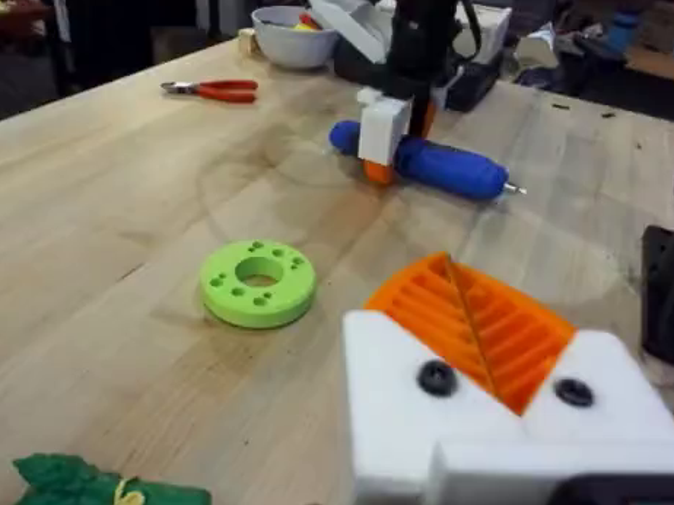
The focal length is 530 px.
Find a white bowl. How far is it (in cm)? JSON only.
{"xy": [289, 37], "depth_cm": 80.6}
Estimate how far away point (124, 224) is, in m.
0.48
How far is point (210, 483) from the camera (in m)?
0.29
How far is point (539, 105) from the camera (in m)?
0.84
